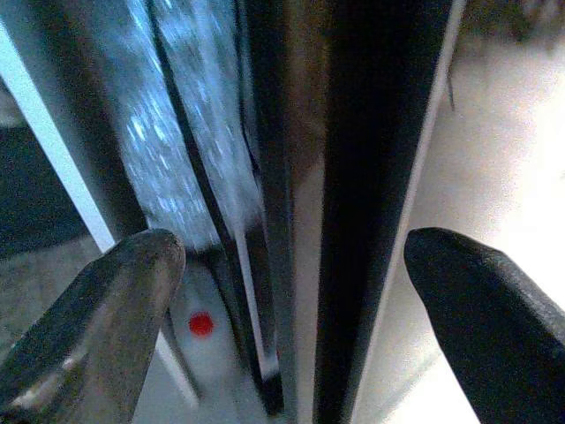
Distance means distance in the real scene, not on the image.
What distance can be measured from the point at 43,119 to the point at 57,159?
0.135 feet

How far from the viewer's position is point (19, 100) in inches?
11.27

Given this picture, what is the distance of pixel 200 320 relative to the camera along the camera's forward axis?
23.40 inches

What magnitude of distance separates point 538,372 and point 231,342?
2.066 feet

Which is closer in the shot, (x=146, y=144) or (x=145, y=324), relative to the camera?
(x=145, y=324)

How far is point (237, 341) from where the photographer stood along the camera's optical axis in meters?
0.647

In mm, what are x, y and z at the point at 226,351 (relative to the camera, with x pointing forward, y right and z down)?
(647, -100, 260)

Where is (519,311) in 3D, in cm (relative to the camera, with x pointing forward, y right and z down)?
(6.2, 4.1, 1.8)

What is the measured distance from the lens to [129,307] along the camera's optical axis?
0.069 m

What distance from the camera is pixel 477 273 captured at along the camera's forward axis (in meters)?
0.071

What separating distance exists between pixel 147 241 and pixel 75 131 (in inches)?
11.86

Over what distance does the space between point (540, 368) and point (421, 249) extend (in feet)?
0.129

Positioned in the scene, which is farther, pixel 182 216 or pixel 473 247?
pixel 182 216

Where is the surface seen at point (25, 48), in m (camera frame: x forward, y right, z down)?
(0.275, -0.197, -0.123)

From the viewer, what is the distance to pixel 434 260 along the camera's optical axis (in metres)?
0.091

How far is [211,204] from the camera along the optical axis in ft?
1.232

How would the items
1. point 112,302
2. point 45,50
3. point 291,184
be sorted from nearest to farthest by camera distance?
point 112,302
point 291,184
point 45,50

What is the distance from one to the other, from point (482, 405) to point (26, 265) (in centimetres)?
128.4

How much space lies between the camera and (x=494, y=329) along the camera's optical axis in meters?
0.068

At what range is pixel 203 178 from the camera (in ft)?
1.172

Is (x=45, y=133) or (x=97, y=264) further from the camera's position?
(x=45, y=133)

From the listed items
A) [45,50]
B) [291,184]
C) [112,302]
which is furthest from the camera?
[45,50]

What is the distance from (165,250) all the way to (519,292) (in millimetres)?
77
